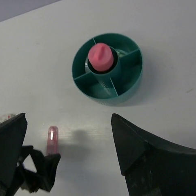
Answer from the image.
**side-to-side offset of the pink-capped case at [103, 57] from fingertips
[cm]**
Right by 5.3 centimetres

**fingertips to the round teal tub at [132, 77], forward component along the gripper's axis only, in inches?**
7.7 inches

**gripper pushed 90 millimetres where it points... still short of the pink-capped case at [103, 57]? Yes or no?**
Yes

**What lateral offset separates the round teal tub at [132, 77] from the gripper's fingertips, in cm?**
Right by 14.0 centimetres

